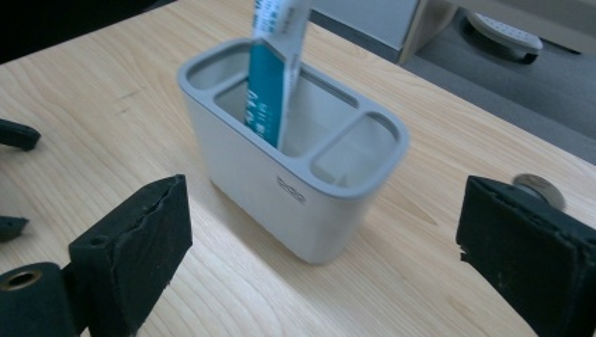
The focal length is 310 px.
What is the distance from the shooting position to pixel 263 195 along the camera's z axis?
0.208m

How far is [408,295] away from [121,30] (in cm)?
48.0

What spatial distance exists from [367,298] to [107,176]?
0.257 m

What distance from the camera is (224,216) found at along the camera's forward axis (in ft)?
0.868

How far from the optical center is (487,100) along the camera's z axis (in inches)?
51.37

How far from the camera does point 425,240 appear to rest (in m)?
0.263

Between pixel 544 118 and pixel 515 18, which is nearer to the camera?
pixel 515 18

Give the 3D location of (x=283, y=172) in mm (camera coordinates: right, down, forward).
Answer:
(-8, 2, 166)

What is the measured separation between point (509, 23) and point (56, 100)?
1328 mm

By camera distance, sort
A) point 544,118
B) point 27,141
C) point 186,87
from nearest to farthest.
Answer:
point 186,87 < point 27,141 < point 544,118

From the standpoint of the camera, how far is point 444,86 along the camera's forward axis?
4.426 ft

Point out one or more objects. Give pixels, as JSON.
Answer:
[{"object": "coin", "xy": [539, 190]}]

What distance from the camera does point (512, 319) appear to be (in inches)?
9.04

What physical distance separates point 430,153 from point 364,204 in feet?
0.628

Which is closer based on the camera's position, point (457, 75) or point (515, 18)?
point (515, 18)

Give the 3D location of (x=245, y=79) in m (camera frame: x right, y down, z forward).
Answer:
(-0.035, -0.060, 0.206)

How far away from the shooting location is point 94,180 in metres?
0.285

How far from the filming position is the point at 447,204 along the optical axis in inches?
11.36
